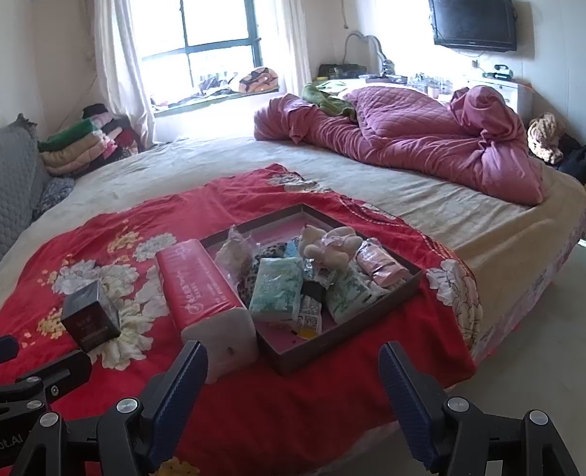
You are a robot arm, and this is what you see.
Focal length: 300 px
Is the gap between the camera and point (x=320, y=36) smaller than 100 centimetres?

No.

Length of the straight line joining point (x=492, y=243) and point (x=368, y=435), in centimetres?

That's roughly 39.5 centimetres.

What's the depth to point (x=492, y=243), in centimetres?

45.6 centimetres.

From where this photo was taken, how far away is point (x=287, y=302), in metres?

It's roughly 0.317 metres from the lens.

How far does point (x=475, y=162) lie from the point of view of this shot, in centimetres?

Its depth is about 69.8 centimetres.

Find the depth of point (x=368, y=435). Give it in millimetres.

I'd say 296 millimetres.

